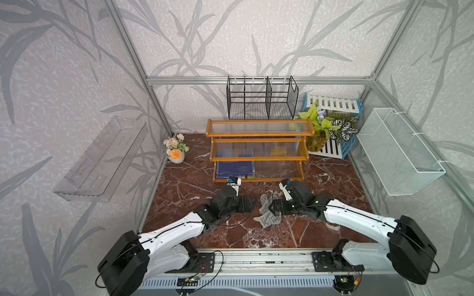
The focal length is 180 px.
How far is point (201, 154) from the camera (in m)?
1.12
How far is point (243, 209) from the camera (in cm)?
72.0
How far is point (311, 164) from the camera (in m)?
1.08
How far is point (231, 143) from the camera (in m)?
1.12
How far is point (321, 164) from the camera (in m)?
1.08
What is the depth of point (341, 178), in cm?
101.1
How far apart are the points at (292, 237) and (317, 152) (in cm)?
52.6
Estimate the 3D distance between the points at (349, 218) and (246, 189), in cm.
54.3
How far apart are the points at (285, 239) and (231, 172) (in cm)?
41.6
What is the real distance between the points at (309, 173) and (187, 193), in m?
0.68
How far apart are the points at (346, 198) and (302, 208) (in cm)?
40.7
